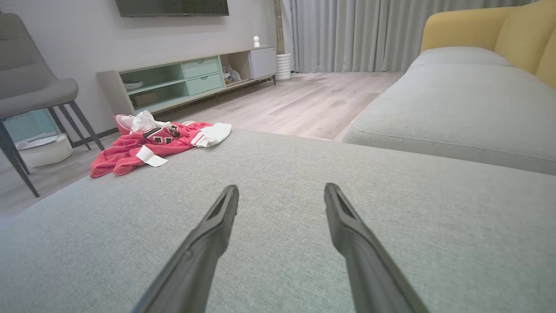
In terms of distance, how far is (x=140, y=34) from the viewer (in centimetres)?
187.9

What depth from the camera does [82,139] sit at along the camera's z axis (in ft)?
5.115

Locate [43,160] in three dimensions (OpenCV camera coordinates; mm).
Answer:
(-1651, -94, 1431)

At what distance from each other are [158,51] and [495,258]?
8.596ft

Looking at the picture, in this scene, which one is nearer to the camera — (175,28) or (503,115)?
(503,115)

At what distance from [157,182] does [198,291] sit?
1.045ft

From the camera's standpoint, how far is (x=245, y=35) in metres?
2.827

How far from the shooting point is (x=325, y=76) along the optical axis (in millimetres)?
3226

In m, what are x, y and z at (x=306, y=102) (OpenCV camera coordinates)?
(0.283, -0.700, 2.099)

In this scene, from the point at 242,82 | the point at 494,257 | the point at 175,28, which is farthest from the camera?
the point at 242,82

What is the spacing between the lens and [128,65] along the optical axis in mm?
1869

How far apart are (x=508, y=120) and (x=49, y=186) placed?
6.442 feet

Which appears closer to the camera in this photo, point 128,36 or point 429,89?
point 429,89

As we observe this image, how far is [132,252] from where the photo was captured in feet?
0.741

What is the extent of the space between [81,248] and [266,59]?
2965 millimetres

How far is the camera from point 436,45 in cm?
211.1

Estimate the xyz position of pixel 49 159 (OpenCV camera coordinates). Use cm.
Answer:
(-162.0, -9.8, 144.5)

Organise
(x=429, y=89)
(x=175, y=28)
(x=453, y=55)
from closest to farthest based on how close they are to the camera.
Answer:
(x=429, y=89)
(x=453, y=55)
(x=175, y=28)

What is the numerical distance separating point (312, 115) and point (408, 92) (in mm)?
1077

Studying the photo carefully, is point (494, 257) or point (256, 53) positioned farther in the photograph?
point (256, 53)

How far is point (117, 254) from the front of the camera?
227 mm

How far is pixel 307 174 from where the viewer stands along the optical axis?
11.73 inches

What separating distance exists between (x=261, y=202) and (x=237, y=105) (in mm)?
2213
